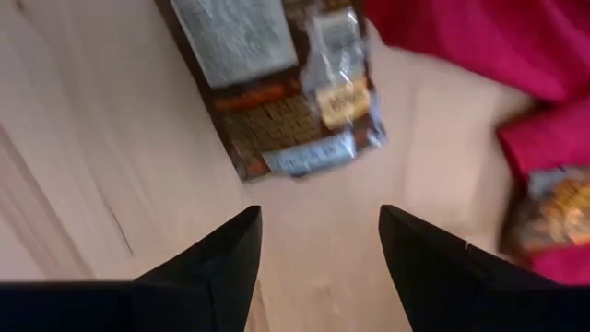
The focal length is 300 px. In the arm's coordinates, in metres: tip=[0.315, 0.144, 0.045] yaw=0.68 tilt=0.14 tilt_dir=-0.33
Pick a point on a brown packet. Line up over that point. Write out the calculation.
Brown packet: at (308, 106)
Going straight down, the gripper lands at: (311, 176)
Gap right in the image ≈ -0.003 m
Gap up in the image ≈ 0.033 m
Image right, in the arm's axes = (cos(yaw), sin(yaw)) = (cos(0.68), sin(0.68)) = (0.778, 0.629)
Image up, in the arm's axes = (-sin(yaw), cos(yaw)) = (-0.629, 0.778)
Move = gap right × image right + gap up × image up = -0.003 × (0.778, 0.629) + 0.033 × (-0.629, 0.778) = (-0.023, 0.024) m
New position = tip + move = (0.315, 0.144) + (-0.023, 0.024) = (0.292, 0.168) m
Length of the move = √((-0.023)² + 0.024²) = 0.033 m
Lined up to begin with (within 0.02 m)? 0.033 ≥ 0.02, so no
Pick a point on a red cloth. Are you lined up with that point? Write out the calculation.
Red cloth: at (517, 41)
Going straight down, the gripper lands at: (311, 176)
Gap right in the image ≈ 0.089 m
Gap up in the image ≈ 0.057 m
Image right, in the arm's axes = (cos(yaw), sin(yaw)) = (cos(0.68), sin(0.68)) = (0.778, 0.629)
Image up, in the arm's axes = (-sin(yaw), cos(yaw)) = (-0.629, 0.778)
Move = gap right × image right + gap up × image up = 0.089 × (0.778, 0.629) + 0.057 × (-0.629, 0.778) = (0.033, 0.100) m
New position = tip + move = (0.315, 0.144) + (0.033, 0.100) = (0.348, 0.244) m
Length of the move = √(0.033² + 0.100²) = 0.105 m
Lined up (within 0.02 m)? 0.105 ≥ 0.02, so no
